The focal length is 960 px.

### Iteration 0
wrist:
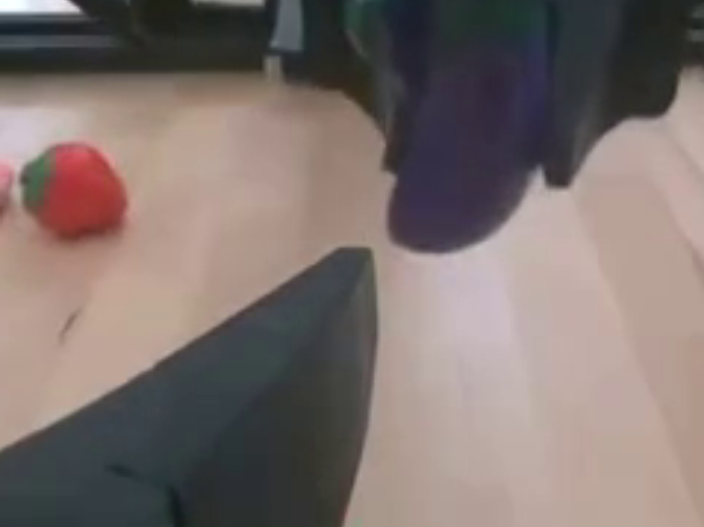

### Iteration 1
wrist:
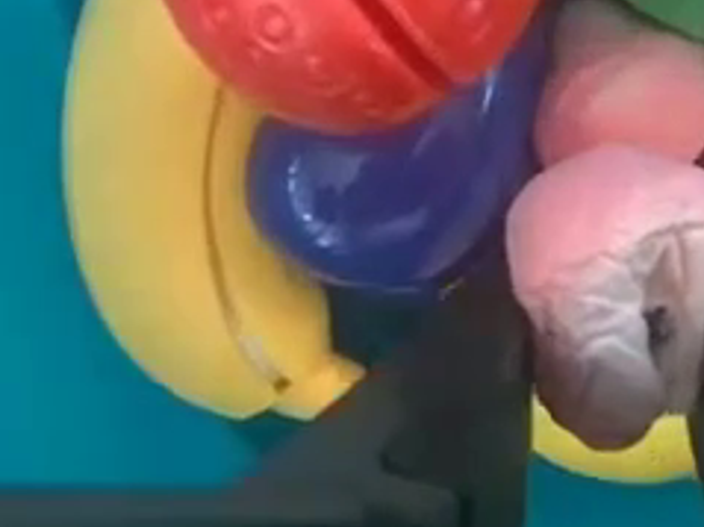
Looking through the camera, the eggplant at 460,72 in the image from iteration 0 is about 14.5 centimeters away.
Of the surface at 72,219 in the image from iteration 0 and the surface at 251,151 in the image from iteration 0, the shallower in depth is the surface at 72,219 in the image from iteration 0.
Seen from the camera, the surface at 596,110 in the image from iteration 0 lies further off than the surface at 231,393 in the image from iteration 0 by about 11.0 centimeters.
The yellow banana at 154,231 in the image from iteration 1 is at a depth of 13.7 centimeters.
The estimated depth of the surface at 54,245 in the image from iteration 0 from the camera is 49.7 centimeters.
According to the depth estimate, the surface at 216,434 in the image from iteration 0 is 6.9 centimeters from the camera.
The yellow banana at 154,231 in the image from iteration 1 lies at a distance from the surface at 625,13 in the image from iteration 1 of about 7.3 centimeters.
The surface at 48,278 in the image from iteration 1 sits 14.2 centimeters from the camera.
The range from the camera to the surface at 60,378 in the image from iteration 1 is 14.3 centimeters.
